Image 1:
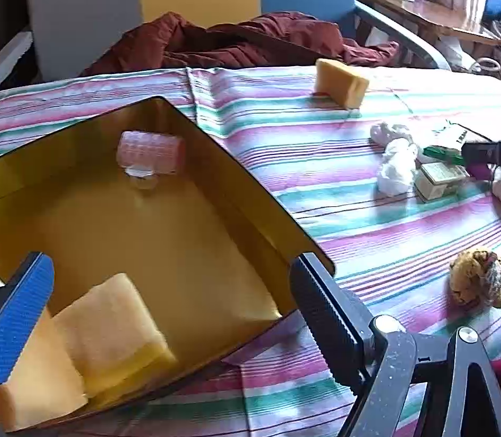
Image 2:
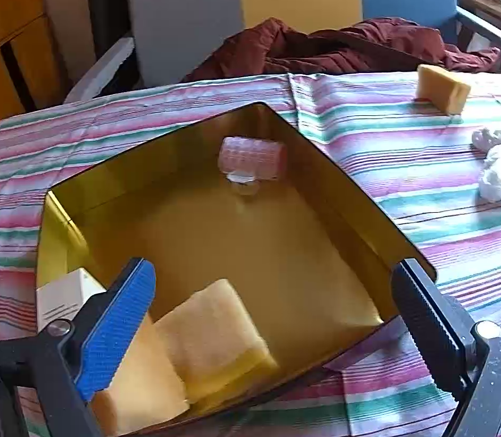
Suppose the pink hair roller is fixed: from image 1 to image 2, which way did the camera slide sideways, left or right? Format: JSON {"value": "left"}
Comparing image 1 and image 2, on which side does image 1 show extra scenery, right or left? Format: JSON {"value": "right"}
